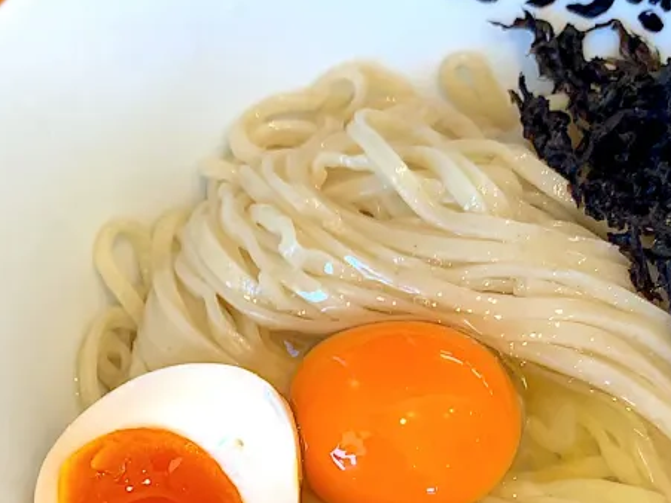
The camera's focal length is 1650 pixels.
Guess how far the runny orange yolk at (405, 420) is from the lens.
Options: 0.200m | 0.284m
0.284m

